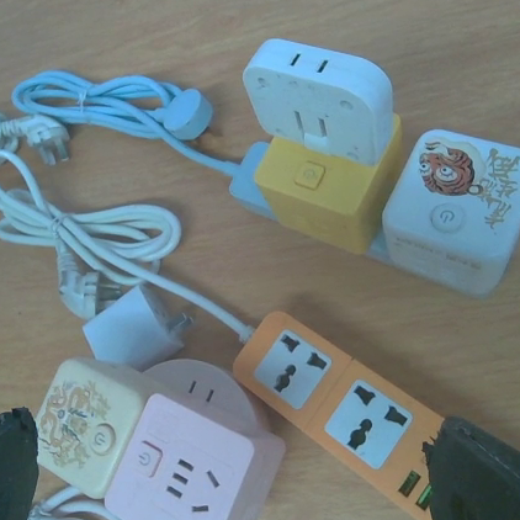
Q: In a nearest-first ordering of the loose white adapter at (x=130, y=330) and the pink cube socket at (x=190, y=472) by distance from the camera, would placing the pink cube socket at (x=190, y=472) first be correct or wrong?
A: correct
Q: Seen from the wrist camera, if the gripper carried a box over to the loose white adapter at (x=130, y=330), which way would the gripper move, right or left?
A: left
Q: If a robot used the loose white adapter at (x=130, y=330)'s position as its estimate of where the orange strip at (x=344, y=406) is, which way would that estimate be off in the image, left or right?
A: left
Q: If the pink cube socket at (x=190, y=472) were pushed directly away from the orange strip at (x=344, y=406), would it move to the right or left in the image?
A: left
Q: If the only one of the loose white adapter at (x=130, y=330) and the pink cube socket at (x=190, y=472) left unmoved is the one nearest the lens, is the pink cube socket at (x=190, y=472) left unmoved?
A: yes
